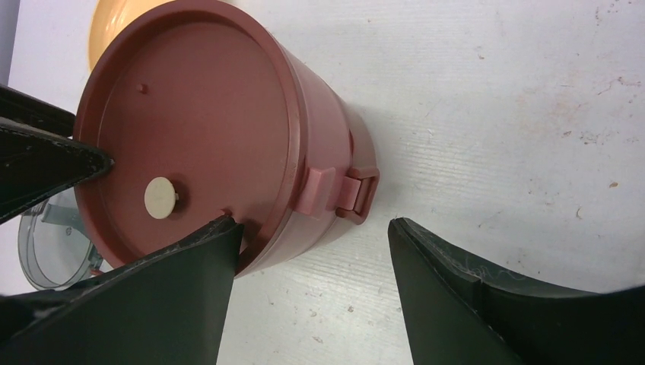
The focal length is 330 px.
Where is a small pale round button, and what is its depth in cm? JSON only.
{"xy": [160, 198], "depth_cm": 16.2}
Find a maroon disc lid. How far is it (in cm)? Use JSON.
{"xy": [191, 106], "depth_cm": 16.9}
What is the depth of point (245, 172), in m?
0.15
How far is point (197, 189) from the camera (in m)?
0.16
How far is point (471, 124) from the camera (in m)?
0.27
